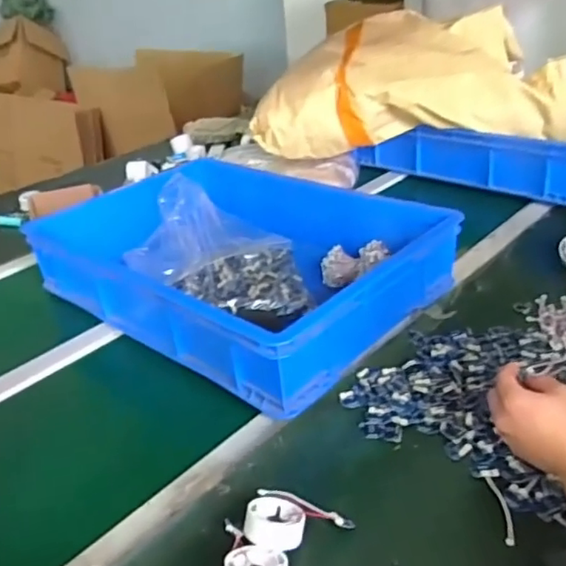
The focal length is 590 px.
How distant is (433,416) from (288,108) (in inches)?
30.95

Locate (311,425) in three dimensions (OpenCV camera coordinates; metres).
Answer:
(0.033, 0.164, 0.677)

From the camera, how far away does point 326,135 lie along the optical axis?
1.278 m

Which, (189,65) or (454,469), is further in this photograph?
(189,65)

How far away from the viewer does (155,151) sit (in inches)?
64.38

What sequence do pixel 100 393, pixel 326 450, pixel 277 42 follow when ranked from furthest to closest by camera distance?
pixel 277 42
pixel 100 393
pixel 326 450

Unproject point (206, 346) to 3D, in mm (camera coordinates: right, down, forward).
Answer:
(-96, 80, 735)

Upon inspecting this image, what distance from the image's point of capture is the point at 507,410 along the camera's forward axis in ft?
1.847

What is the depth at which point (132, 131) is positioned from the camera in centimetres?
259.6

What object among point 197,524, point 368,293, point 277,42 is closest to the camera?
point 197,524

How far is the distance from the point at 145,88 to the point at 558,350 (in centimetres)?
232.5

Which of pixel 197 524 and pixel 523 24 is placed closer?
pixel 197 524

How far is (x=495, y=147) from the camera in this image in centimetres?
118.7

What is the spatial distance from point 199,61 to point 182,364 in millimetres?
2019

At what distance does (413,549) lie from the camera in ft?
1.766

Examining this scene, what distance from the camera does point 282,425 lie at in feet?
2.236

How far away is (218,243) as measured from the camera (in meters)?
0.945

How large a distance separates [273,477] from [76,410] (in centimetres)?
34.8

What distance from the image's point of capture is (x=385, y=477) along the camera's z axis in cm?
61.0

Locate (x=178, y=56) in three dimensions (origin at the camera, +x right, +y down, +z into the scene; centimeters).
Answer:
(-44.7, -97.0, 255.0)

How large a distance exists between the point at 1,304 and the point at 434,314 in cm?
73.8

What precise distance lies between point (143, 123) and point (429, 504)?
7.612 feet

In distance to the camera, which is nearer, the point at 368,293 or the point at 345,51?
the point at 368,293
